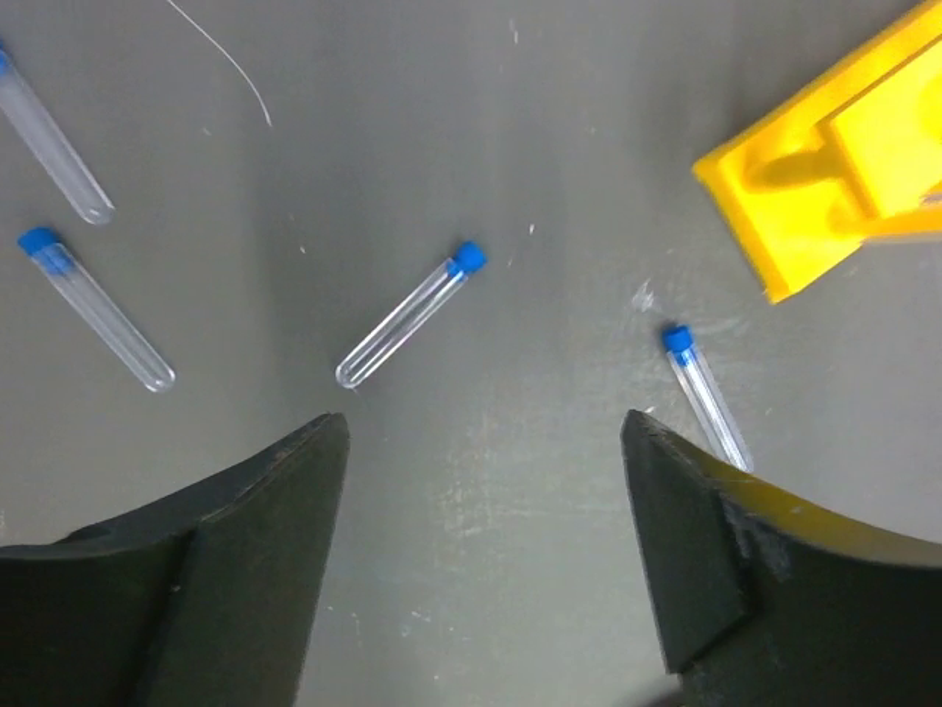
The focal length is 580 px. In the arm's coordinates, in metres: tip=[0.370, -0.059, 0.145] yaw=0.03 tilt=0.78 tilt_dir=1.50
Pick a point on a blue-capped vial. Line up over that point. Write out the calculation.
Blue-capped vial: pixel (468, 258)
Spot straight below the gripper: (459, 370)
Offset right in the image ≈ 0.004 m
Offset up in the image ≈ 0.052 m
Image right, in the arm's axes = (cos(yaw), sin(yaw)) = (cos(0.03), sin(0.03)) = (1.000, 0.030)
Image up, in the arm's axes = (-sin(yaw), cos(yaw)) = (-0.030, 1.000)
Move = offset right × image right + offset up × image up = 0.004 × (1.000, 0.030) + 0.052 × (-0.030, 1.000) = (0.002, 0.052) m
Target = tip + move = (0.370, -0.059) + (0.002, 0.052) = (0.372, -0.007) m
Length of the move = √(0.002² + 0.052²) = 0.052 m
Lined up before the move (within 0.02 m)? 0.052 ≥ 0.02, so no
